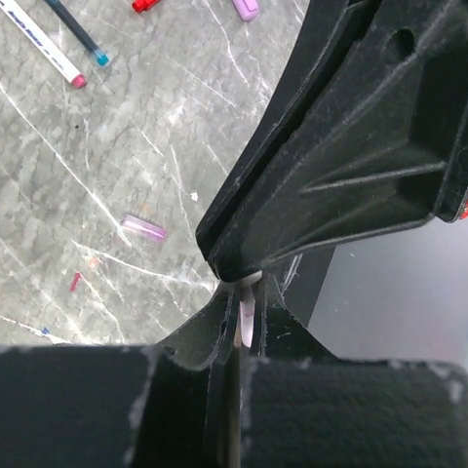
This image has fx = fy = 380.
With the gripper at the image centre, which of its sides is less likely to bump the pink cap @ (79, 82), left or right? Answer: right
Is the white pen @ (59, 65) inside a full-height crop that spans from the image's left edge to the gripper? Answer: yes
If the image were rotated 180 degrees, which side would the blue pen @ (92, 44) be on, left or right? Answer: right
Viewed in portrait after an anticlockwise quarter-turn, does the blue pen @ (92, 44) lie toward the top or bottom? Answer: bottom
